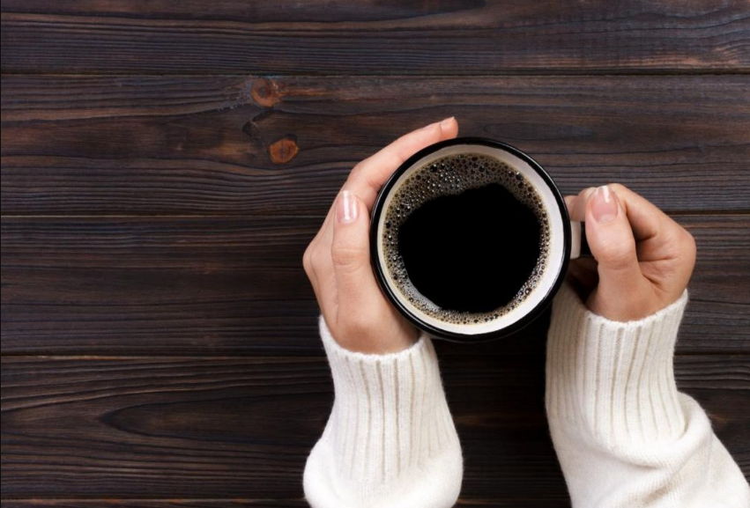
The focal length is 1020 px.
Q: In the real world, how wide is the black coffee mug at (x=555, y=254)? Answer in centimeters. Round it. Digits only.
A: 9
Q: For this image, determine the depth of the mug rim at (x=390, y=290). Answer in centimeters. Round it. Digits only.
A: 45
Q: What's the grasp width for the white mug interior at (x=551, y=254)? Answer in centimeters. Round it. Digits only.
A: 8
